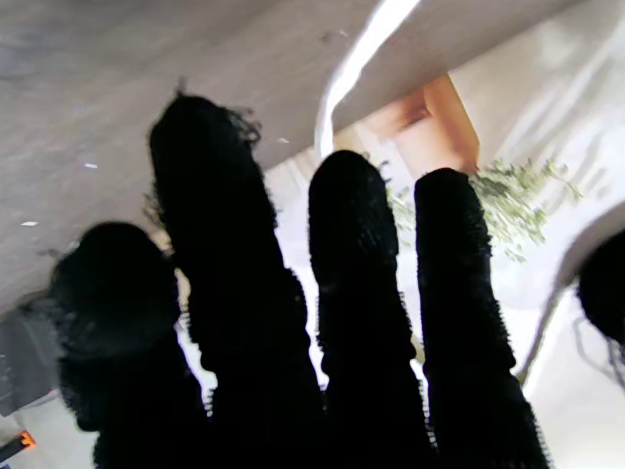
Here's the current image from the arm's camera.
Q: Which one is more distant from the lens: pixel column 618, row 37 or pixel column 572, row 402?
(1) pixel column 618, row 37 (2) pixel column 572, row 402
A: 2
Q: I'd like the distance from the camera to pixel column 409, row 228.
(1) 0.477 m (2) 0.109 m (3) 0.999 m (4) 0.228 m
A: 1
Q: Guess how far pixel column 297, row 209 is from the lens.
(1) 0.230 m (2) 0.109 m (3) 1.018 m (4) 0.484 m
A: 4
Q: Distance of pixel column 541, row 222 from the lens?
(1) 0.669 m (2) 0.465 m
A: 2
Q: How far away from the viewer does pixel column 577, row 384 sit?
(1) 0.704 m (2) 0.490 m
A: 2
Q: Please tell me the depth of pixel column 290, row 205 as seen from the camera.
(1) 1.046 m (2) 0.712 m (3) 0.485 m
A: 3
